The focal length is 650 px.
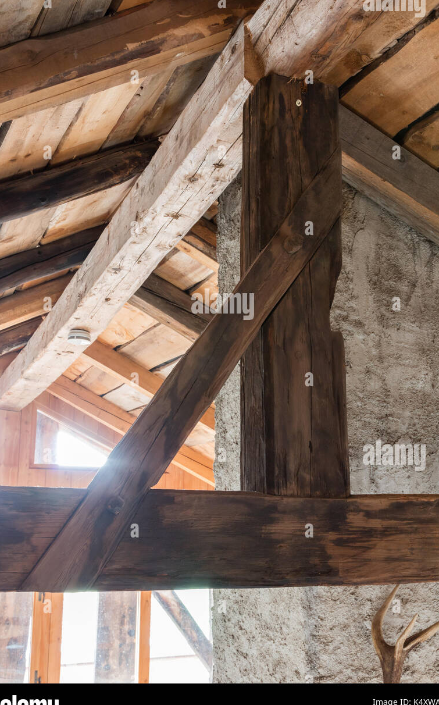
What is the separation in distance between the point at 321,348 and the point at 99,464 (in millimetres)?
5495

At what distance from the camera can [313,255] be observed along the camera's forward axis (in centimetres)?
151

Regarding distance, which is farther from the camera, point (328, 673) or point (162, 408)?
point (328, 673)

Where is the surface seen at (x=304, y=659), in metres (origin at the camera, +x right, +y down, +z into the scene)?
(0.24, 0.88, 1.90)

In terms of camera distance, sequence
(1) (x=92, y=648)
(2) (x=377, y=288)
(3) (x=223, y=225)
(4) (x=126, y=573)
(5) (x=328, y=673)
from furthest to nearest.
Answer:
(1) (x=92, y=648), (3) (x=223, y=225), (2) (x=377, y=288), (5) (x=328, y=673), (4) (x=126, y=573)

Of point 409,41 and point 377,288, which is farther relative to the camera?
point 377,288

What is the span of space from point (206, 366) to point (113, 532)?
38 cm

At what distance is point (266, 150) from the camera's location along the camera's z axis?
1591mm

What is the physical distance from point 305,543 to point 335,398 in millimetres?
323

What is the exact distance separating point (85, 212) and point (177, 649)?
5.41 meters

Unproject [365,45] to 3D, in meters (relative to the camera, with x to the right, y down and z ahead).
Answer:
(0.37, -0.78, 1.63)

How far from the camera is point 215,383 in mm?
1385

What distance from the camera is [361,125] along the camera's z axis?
2.18 m

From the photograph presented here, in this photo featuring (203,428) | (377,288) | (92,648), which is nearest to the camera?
(377,288)

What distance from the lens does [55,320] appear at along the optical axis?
3727 millimetres

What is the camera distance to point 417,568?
1420mm

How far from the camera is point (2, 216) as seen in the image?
245cm

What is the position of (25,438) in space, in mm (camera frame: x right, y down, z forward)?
(-1831, 807, 6191)

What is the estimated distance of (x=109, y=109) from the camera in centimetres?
232

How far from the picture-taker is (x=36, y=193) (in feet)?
8.31

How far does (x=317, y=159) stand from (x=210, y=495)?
34.1 inches

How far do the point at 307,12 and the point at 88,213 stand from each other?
2036 mm
